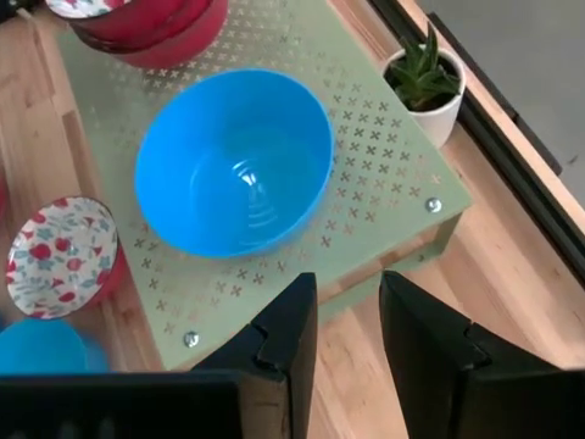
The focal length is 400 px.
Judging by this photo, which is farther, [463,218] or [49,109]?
[49,109]

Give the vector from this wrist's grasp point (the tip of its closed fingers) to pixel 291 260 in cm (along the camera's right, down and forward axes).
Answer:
(-1.7, 0.7, 14.2)

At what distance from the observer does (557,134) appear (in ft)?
3.91

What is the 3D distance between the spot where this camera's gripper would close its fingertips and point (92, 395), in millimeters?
80

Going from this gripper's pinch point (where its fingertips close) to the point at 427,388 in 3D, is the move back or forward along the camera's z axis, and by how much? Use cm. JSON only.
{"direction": "back", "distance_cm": 3.8}

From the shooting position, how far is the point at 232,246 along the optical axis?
0.24 meters

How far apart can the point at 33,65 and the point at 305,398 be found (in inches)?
26.11

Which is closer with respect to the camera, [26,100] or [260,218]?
[260,218]

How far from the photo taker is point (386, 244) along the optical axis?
9.45 inches

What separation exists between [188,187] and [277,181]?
0.06m

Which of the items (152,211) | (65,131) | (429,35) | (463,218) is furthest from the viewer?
(65,131)

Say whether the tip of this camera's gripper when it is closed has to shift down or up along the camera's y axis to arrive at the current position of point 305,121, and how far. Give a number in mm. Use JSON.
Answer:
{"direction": "up", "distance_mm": 80}

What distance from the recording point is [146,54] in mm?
271

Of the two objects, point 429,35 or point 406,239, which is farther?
point 429,35

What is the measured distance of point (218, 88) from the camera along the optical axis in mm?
256

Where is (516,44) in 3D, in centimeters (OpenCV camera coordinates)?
(77.1, -60.3, 131.5)

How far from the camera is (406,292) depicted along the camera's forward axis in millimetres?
88

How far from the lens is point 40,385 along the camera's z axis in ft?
0.12

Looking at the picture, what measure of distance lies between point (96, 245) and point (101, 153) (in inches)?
6.30

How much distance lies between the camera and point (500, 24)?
1353 mm

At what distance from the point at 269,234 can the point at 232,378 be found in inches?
8.62

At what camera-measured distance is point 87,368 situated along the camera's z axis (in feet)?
1.17

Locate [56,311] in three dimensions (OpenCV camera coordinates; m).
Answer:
(-0.223, 0.087, 0.385)

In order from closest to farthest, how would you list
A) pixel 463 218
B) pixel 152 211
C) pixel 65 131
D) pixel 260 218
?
pixel 152 211
pixel 260 218
pixel 463 218
pixel 65 131

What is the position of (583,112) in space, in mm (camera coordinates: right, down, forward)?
(921, -338, 1194)

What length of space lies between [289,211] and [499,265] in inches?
8.45

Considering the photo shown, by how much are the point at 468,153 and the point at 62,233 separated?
0.43m
